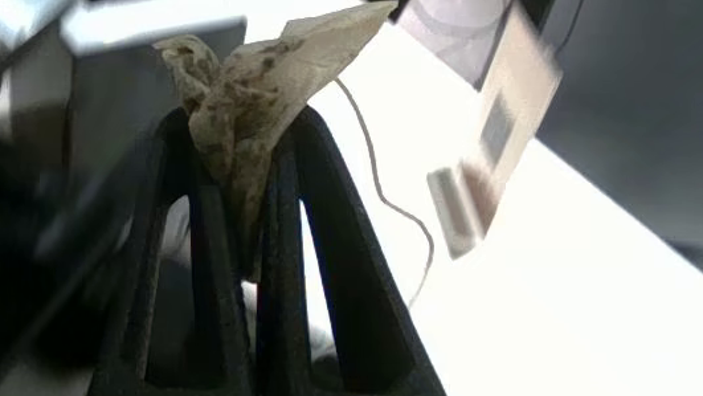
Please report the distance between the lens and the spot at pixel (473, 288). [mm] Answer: about 663 mm
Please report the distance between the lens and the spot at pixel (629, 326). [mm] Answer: about 664 mm
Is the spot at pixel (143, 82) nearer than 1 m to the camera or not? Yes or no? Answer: yes
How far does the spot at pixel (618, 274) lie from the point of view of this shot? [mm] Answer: about 703 mm
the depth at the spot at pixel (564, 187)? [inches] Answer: about 30.6 in
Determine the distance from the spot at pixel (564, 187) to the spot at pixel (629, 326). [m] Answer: about 0.151 m
